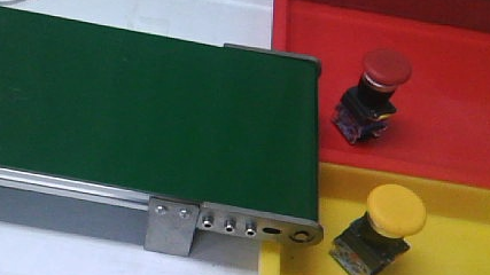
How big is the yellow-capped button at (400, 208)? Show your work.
True size ≈ 3.6 cm
Edge pixels: (370, 216), (422, 203)
Apparent size = sqrt((422 - 370)^2 + (216 - 203)^2) = 54 px
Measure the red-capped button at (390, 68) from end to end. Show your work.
True size ≈ 3.6 cm
Edge pixels: (364, 68), (411, 68)
Apparent size = 411 - 364 = 47 px
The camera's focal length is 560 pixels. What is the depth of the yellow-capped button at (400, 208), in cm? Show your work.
Distance = focal length * true size / apparent size = 560 * 3.6 / 54 = 37.3 cm
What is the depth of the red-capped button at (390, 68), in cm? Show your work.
Distance = focal length * true size / apparent size = 560 * 3.6 / 47 = 42.9 cm
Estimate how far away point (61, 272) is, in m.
0.40
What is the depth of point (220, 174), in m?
0.38
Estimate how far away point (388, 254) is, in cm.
38.5
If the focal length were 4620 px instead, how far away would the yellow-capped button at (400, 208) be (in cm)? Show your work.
Distance = focal length * true size / apparent size = 4620 * 3.6 / 54 = 308.0 cm
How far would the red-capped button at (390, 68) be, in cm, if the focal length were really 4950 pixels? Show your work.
Distance = focal length * true size / apparent size = 4950 * 3.6 / 47 = 379.1 cm
